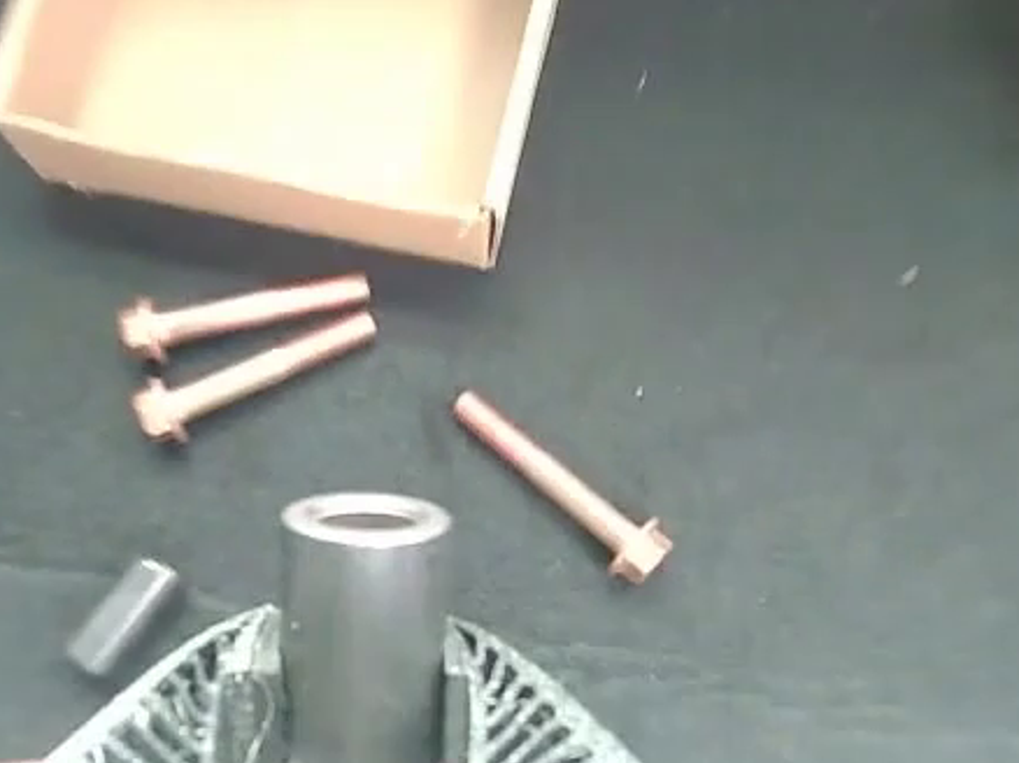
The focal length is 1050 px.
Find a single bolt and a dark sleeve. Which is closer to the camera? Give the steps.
Single bolt: at (559, 487), depth ≈ 30.0 cm
Dark sleeve: at (364, 664), depth ≈ 12.2 cm
Depths: 12.2 < 30.0
Closer to the camera: dark sleeve
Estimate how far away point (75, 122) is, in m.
0.336
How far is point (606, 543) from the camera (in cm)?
29.8
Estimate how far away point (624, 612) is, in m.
0.302
